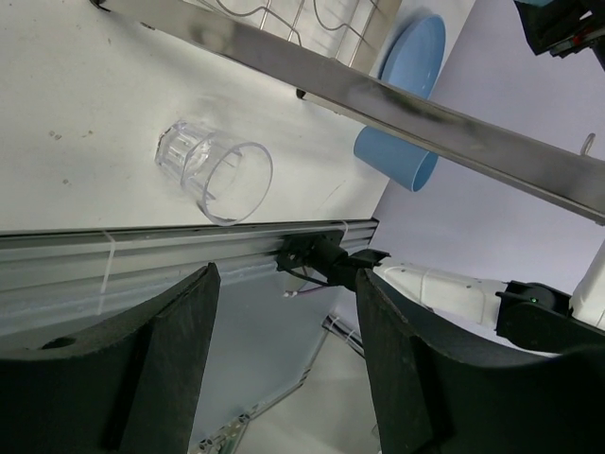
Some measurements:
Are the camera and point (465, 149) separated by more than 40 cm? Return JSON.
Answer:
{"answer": false}
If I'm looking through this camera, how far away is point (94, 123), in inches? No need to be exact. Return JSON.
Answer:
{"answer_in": 12}
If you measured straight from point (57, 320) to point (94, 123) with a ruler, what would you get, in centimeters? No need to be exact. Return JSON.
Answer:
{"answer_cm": 20}
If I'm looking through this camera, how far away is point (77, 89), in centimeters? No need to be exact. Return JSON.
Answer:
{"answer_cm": 28}
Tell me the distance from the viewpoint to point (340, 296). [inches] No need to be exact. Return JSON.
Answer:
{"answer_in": 40}
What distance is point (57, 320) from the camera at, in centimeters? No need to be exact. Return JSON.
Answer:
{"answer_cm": 36}
